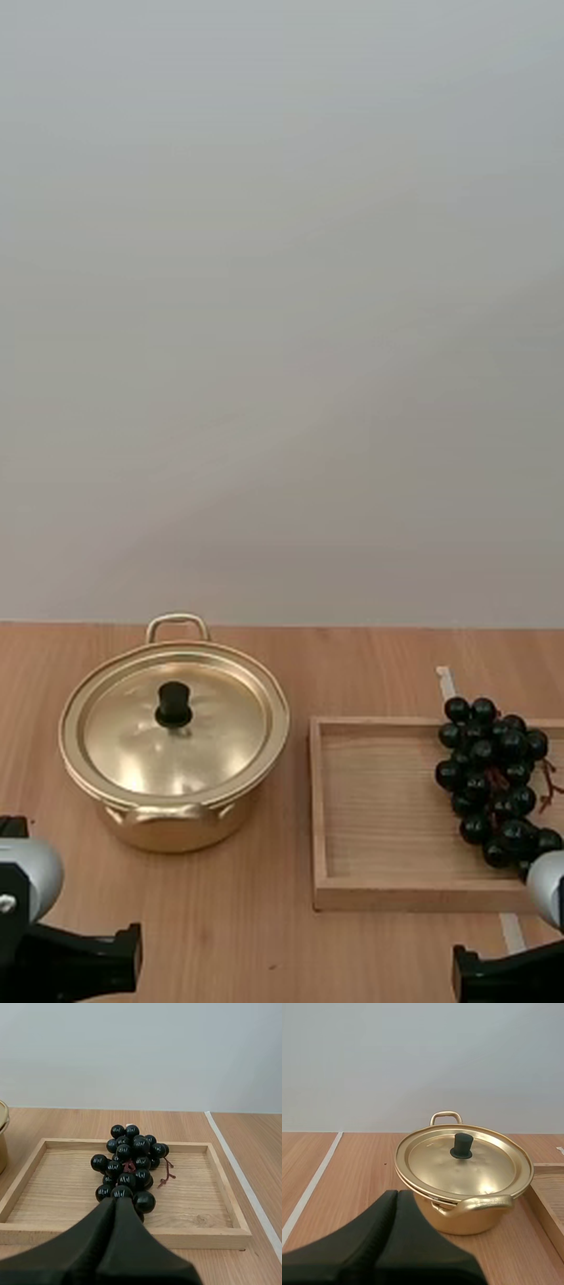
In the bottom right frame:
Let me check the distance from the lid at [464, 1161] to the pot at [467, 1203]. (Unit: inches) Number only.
3.1
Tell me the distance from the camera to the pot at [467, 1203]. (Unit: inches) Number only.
7.7
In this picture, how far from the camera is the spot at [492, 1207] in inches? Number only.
7.6
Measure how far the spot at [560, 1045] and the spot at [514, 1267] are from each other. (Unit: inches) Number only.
15.2
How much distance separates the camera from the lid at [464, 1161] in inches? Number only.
10.5
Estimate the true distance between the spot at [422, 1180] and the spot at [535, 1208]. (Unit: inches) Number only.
6.5
